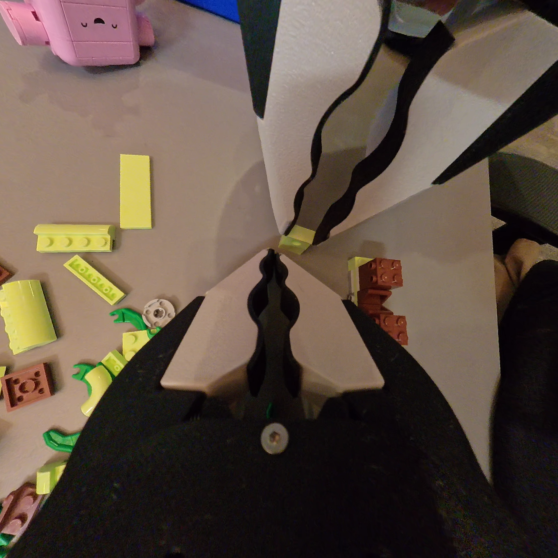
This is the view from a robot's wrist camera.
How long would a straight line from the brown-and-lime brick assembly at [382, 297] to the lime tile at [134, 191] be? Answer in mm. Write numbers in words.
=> One hundred sixty-five millimetres.
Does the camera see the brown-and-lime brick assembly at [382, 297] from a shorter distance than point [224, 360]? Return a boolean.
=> False
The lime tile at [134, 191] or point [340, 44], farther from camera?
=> The lime tile at [134, 191].
